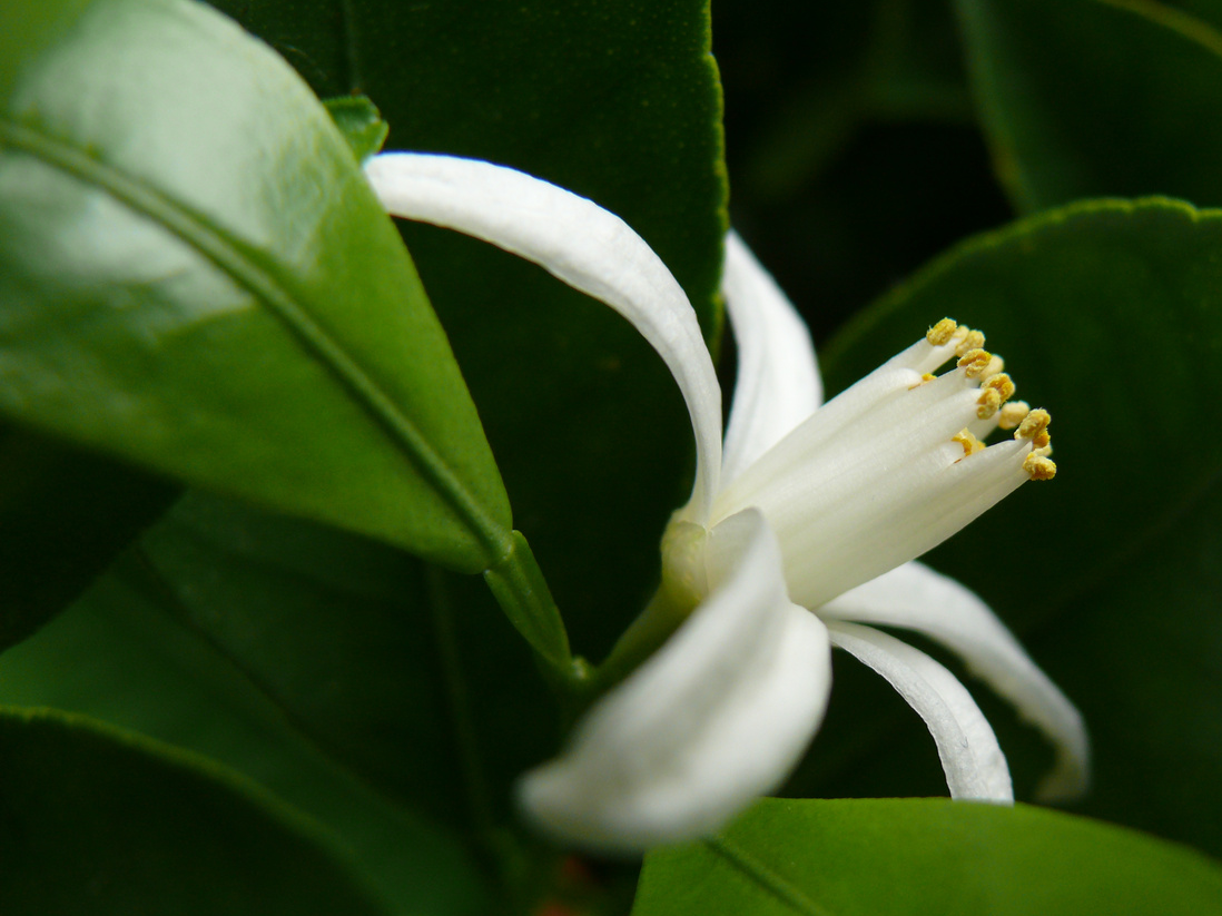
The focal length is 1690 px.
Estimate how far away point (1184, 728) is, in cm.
7.1
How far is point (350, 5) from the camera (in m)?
0.062
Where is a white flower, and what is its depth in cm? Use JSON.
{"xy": [771, 532], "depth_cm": 5.6}
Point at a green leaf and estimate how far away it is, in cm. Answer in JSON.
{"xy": [1198, 498], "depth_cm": 6.9}
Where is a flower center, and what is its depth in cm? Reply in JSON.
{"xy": [878, 471], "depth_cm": 6.1}
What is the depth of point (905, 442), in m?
0.062
